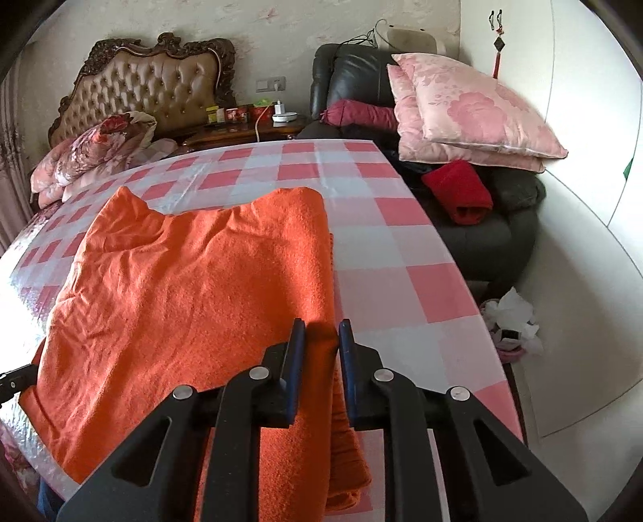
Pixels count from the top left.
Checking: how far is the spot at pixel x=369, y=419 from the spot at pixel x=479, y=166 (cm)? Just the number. 83.5
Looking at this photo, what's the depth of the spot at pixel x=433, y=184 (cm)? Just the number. 64.6
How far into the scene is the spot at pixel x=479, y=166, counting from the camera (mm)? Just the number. 636
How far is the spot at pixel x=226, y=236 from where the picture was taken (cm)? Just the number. 17.3
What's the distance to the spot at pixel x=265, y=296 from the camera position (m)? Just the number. 0.145
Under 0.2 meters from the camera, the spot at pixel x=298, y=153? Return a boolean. False
